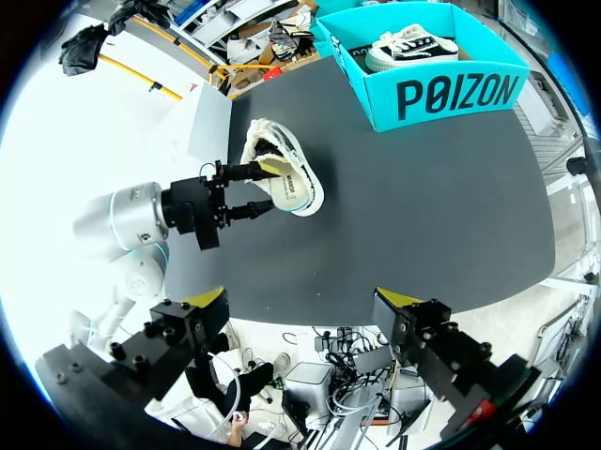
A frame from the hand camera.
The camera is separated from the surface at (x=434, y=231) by 0.282 m.
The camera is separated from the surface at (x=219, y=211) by 0.292 m.
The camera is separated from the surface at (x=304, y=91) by 0.431 m.
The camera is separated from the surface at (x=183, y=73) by 1.374 m.
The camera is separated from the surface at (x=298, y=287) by 0.375 m.
